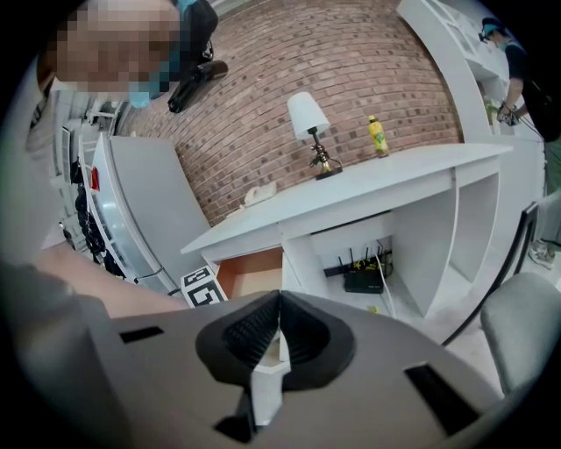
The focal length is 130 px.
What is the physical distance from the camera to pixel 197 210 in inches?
35.23

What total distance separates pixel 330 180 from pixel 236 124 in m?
0.736

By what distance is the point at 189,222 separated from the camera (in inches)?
31.67

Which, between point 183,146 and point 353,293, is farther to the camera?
point 183,146

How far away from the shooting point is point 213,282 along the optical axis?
20.8cm

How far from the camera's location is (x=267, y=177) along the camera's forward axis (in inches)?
32.58

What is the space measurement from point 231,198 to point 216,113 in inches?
24.65

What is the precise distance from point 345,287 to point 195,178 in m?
1.372

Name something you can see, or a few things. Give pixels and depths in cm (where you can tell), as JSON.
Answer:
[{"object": "black router", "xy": [361, 281], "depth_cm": 76.0}, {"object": "yellow bottle", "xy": [378, 138], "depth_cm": 48.4}, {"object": "little white-shaded lamp", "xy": [308, 119], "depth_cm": 44.0}, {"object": "long white table", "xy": [395, 172]}]

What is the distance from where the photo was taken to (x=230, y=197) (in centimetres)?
92.7

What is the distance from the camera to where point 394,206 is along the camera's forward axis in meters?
0.258

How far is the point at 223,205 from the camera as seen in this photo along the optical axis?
96.1 cm

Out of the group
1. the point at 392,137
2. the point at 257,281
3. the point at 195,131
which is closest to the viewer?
the point at 257,281

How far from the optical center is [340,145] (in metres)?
0.680

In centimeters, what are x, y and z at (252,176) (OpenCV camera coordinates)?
(-20.8, -31.4, 84.2)

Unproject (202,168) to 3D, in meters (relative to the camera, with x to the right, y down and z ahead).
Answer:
(-0.617, -0.419, 0.873)

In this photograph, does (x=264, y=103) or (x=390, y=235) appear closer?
(x=264, y=103)

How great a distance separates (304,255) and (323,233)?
31.8cm
